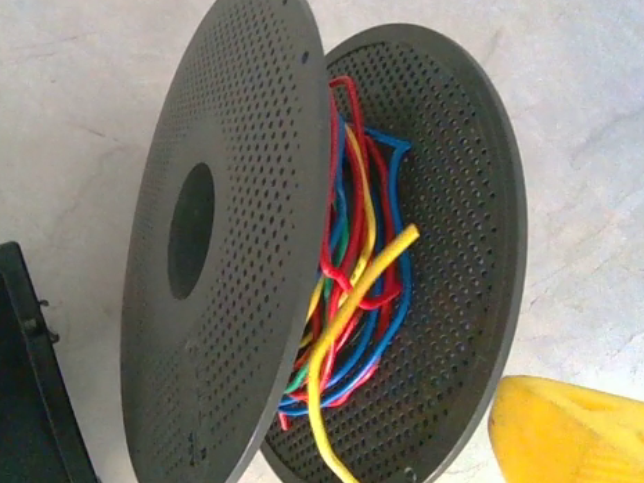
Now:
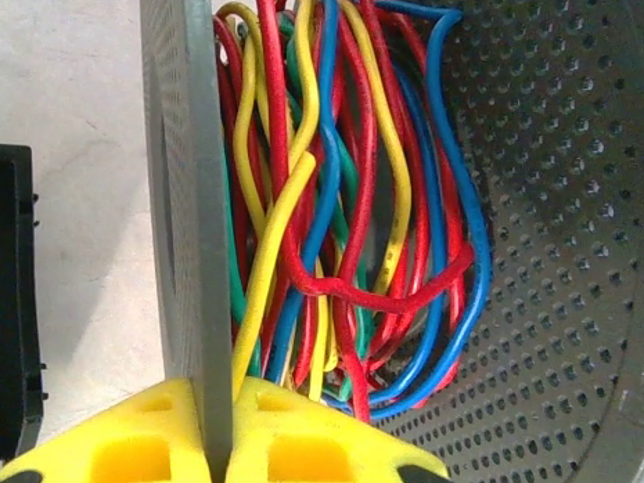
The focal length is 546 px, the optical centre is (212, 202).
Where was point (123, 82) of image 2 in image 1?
[122, 59]
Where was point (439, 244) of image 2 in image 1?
moved
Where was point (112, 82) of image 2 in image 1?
[107, 65]
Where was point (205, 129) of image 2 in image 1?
moved
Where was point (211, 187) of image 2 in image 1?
moved
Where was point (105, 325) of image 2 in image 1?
hidden
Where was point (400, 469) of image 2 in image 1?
on the gripper
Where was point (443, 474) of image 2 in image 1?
on the gripper
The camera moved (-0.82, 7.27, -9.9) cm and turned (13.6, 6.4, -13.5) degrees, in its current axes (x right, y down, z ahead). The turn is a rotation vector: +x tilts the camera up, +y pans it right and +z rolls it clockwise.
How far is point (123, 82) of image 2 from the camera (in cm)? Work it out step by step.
In image 1: (122, 59)
Lens distortion: small
Without the rotation = (122, 59) rotated by (-13.6, -6.4, 13.5) degrees = (83, 165)
Parallax in y = 165 - 82 = 83 px
Pixels from centre = 165 - 202 = -37 px
Depth = (focal length * move down - pixels from centre * move ahead) / parallax = (546 * 7.27 - (-37) * (-9.9)) / 83 = (3969.42 - 366.3) / 83 = 3603.12 / 83 = 43.4 cm
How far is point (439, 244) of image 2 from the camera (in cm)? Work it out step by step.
In image 1: it moved, so can't triangulate
Depth by eye: about 12.3 cm
